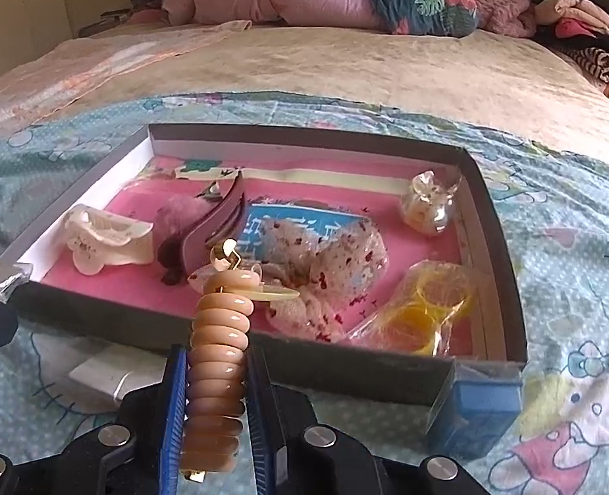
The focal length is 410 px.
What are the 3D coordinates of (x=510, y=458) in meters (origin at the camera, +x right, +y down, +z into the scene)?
(0.101, 0.093, 0.152)

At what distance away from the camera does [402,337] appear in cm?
19.9

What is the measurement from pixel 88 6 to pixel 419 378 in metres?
3.026

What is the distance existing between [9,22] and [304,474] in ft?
9.388

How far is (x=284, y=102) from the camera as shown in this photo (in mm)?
506

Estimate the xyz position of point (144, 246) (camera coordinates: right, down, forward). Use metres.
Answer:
(-0.103, -0.001, 0.248)

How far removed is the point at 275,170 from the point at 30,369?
0.257m

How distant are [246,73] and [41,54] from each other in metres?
2.429

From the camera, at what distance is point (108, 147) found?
0.409 meters

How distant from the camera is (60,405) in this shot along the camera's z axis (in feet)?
0.558

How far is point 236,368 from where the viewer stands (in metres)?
0.112

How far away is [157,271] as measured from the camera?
0.251 meters

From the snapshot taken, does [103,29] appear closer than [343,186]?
No

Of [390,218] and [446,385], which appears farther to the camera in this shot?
[390,218]

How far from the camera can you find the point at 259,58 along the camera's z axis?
73.3cm

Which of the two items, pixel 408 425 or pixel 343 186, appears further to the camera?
pixel 343 186

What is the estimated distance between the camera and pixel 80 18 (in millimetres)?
2225

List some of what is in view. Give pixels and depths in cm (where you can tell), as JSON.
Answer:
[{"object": "blue box", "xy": [475, 406], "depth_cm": 13.7}, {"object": "spotted scrunchie", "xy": [323, 254], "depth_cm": 22.2}, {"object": "peach spiral hair tie", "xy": [218, 360]}, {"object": "small clear pouch", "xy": [428, 204]}, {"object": "bag", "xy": [428, 306], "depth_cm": 20.8}]
